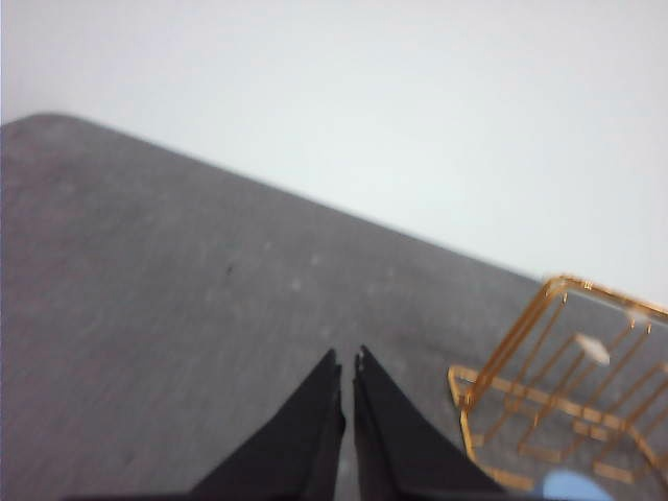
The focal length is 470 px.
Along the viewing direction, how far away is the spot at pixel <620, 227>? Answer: 0.773 metres.
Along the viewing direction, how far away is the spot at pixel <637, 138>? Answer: 0.706 metres.
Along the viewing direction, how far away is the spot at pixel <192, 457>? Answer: 0.325 metres.
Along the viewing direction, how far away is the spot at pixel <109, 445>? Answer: 0.311 metres.
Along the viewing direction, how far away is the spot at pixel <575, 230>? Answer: 0.780 metres.
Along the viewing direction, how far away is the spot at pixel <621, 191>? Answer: 0.746 metres.
